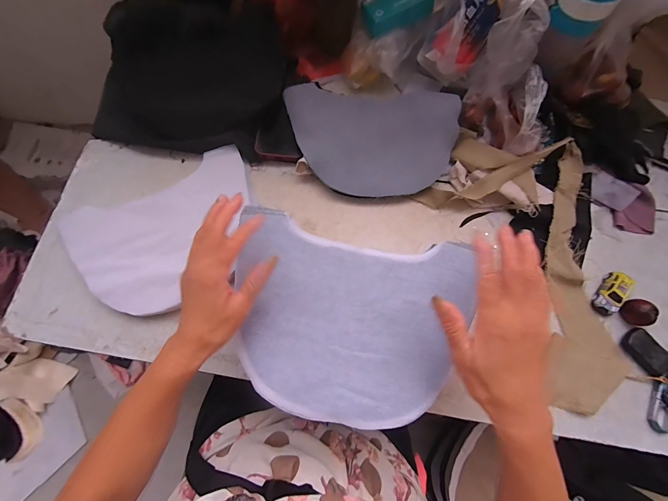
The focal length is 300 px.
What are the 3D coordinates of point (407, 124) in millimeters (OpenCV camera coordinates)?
(115, -196, 464)

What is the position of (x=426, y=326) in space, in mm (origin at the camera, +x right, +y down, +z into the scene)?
(99, 81, 319)

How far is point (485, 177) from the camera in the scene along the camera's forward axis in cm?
44.8

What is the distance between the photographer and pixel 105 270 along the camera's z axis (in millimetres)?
418

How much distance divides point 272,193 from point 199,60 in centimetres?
27.1

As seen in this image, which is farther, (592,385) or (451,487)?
(451,487)

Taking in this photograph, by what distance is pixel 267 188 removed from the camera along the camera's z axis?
18.99 inches

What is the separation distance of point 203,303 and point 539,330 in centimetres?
29.0

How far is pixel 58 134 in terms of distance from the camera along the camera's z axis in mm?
1006

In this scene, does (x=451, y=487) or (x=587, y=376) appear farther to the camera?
(x=451, y=487)

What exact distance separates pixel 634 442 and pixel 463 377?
312 millimetres

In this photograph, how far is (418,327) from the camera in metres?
0.319

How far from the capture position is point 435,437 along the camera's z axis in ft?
2.456

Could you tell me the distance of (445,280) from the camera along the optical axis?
0.333 meters

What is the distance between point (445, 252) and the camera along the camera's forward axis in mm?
345

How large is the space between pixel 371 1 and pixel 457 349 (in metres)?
0.527

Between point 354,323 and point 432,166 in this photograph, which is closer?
point 354,323

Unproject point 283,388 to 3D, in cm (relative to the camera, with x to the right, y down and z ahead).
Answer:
(-5.2, 14.2, 30.7)

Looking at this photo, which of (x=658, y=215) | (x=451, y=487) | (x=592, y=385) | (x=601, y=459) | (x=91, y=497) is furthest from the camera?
(x=601, y=459)

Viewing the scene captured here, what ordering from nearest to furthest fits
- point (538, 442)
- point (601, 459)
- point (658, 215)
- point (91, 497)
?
point (538, 442) < point (91, 497) < point (658, 215) < point (601, 459)

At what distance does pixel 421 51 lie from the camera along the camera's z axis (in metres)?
0.491

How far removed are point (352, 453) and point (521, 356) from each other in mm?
287

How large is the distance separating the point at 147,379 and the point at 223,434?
0.231 meters
